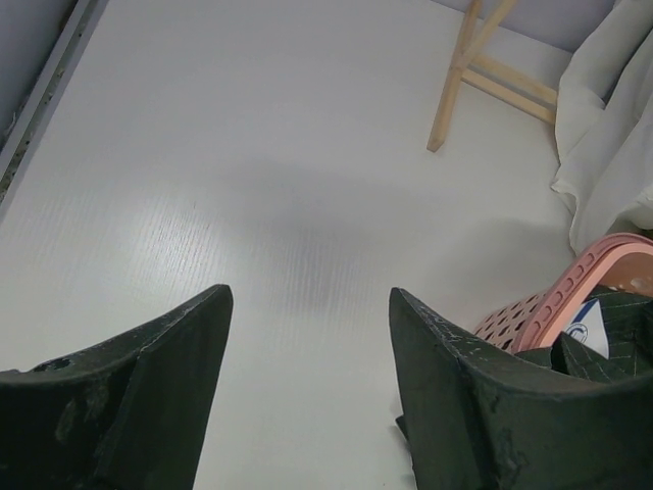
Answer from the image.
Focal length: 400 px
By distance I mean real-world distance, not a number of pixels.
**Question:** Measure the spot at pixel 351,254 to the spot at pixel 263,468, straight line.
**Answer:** 22 cm

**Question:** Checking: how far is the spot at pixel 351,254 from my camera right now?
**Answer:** 42 cm

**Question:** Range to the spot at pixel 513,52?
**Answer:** 59 cm

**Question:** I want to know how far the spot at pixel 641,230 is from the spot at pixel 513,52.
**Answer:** 33 cm

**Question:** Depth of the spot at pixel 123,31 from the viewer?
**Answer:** 44 cm

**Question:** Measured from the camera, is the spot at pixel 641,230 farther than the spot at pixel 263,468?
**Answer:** yes

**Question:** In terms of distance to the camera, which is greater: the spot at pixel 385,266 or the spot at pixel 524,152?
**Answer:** the spot at pixel 524,152

